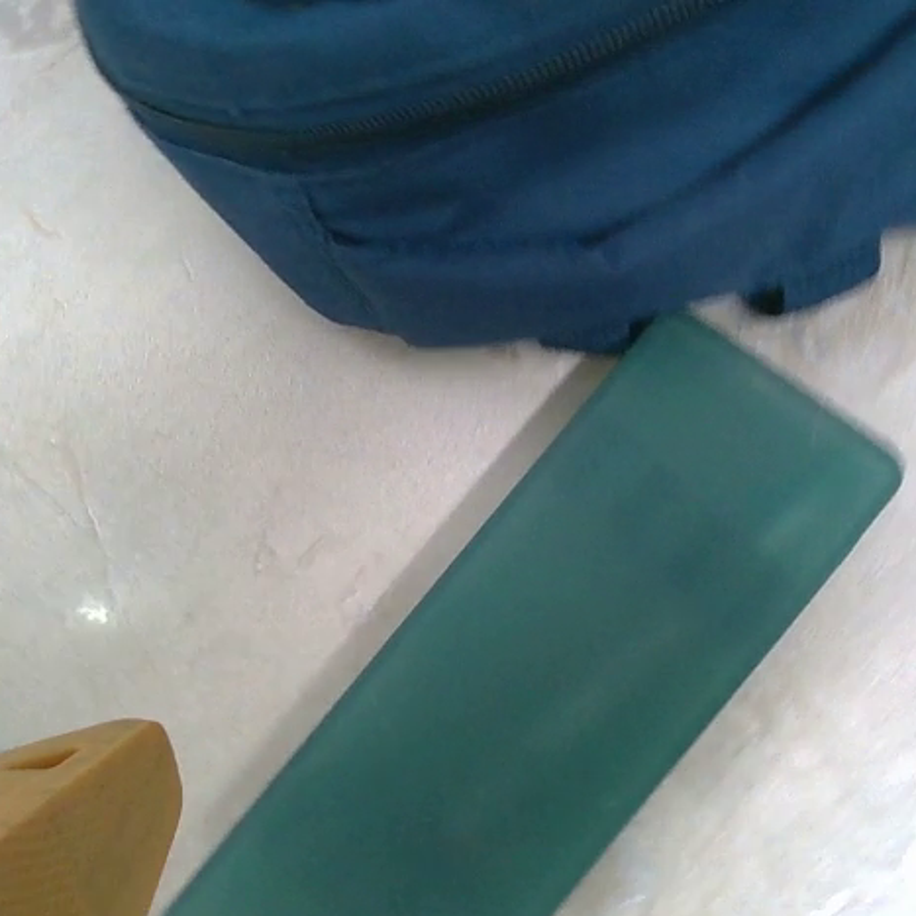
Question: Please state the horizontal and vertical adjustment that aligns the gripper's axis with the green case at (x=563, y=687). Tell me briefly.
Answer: You'd move 5 mm right and 47 mm down.

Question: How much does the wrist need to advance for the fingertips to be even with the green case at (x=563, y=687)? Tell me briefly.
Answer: That'd be 62 mm.

